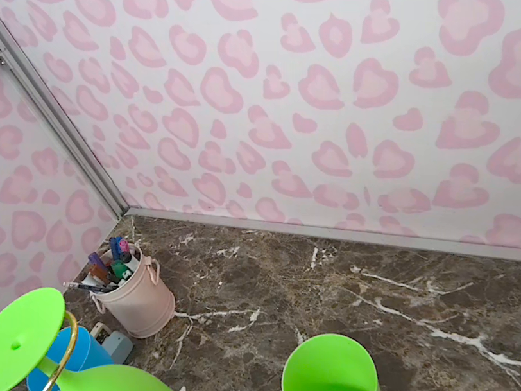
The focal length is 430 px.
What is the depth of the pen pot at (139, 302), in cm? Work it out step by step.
Physical size ≈ 9.2 cm
Opposite edges: (117, 320), (159, 274)
Apparent size = √((159 − 117)² + (320 − 274)²) = 62 px
Depth = focal length × physical size ÷ apparent size = 430 × 9.2 ÷ 62 = 63.8 cm
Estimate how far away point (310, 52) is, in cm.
53.8
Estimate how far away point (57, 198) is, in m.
0.89
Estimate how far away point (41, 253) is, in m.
0.88
